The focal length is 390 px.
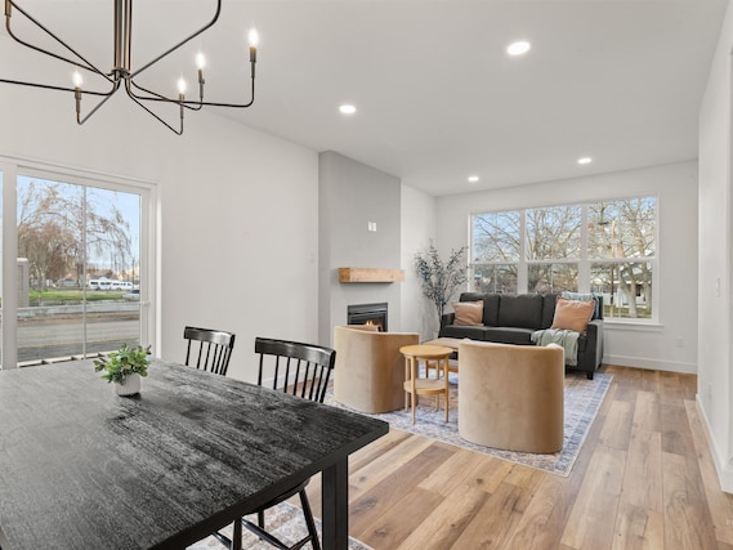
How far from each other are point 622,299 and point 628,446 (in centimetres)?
324

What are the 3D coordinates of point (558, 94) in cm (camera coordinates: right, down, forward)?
(155, -146, 311)

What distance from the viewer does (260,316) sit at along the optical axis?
400 cm

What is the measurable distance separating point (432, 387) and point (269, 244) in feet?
7.20

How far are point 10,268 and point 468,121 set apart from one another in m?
3.72

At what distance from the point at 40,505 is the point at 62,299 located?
2.54 meters

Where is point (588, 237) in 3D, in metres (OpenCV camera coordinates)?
(3.19, -0.54, 5.53)

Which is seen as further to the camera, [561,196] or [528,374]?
[561,196]

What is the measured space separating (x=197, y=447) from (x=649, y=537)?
200 centimetres

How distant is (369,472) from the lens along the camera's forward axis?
237cm

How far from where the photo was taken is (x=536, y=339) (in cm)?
476

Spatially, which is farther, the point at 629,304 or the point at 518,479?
the point at 629,304

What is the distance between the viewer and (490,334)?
5093 mm

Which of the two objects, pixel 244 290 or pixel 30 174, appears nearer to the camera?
pixel 30 174

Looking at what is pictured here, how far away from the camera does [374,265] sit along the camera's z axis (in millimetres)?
5202

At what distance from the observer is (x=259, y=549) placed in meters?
1.71

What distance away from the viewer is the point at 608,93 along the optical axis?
308cm

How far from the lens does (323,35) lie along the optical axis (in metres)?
2.42

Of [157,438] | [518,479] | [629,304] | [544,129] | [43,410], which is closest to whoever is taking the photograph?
[157,438]

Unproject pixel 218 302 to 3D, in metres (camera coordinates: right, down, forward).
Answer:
(-1.37, 0.25, 3.64)

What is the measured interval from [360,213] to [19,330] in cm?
343

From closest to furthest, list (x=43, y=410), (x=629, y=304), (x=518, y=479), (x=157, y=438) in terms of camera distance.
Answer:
(x=157, y=438) → (x=43, y=410) → (x=518, y=479) → (x=629, y=304)

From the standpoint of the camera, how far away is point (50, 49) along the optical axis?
2619 millimetres
